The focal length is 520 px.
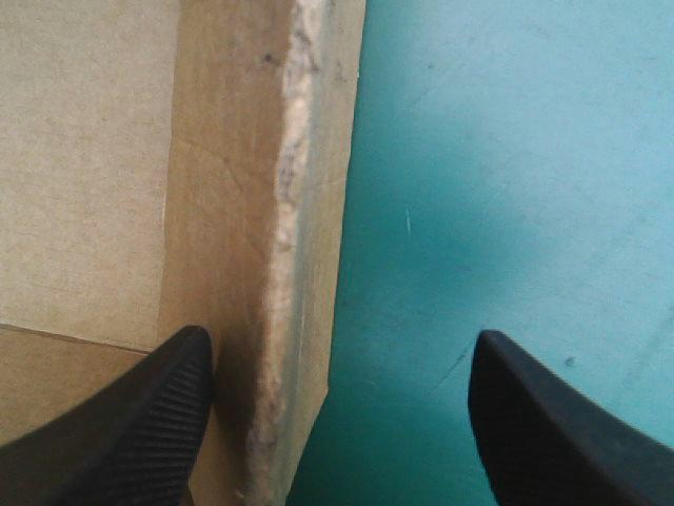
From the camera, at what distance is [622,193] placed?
177mm

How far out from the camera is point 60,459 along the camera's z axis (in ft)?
0.224

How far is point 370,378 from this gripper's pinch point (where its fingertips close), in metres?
0.086

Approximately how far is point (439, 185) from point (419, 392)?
0.262 feet

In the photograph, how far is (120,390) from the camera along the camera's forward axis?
0.291 feet

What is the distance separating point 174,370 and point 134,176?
11.4 centimetres

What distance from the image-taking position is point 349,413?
0.207 metres

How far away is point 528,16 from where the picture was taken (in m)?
0.173

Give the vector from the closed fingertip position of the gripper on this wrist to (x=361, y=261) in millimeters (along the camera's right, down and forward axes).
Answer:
(8, -20, 73)

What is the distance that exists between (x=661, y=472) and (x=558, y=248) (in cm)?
12.4

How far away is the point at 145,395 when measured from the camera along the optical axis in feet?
0.285

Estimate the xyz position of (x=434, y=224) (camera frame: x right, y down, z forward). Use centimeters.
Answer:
(3.6, -0.2, 18.9)

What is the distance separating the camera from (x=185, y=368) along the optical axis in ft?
0.335

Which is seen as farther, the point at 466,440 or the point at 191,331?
the point at 466,440

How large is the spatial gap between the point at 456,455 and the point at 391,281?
72 mm

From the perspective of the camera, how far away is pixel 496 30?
0.175 m

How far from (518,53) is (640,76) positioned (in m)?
0.039

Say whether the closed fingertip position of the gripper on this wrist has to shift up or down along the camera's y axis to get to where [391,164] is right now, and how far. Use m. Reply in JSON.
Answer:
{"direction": "up", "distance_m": 0.055}

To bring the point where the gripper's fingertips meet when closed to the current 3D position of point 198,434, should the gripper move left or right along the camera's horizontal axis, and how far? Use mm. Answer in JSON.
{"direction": "left", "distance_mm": 31}

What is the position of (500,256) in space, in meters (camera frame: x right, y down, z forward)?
(0.059, 0.010, 0.187)

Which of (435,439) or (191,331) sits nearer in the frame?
(191,331)

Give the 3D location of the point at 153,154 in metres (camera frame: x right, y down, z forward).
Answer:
(-0.066, -0.027, 0.189)

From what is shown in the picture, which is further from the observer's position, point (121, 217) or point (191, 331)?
point (121, 217)

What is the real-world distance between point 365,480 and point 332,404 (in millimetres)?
34

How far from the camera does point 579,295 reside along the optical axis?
7.27 inches
